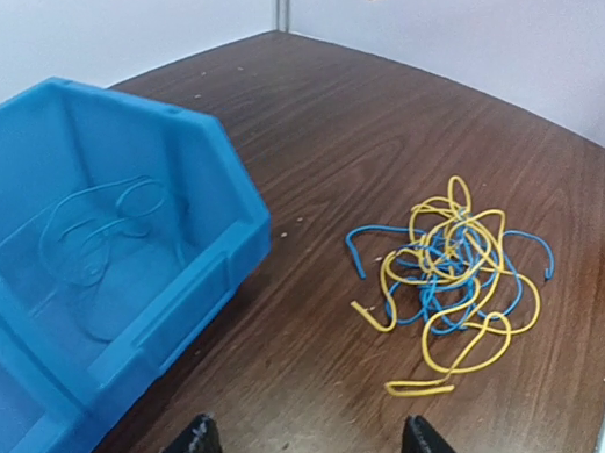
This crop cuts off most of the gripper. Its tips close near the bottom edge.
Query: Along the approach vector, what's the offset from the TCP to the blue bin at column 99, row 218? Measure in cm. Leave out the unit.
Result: 22.2
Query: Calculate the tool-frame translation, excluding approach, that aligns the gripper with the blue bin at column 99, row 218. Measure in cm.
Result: 18.3 to the left and 2.9 down
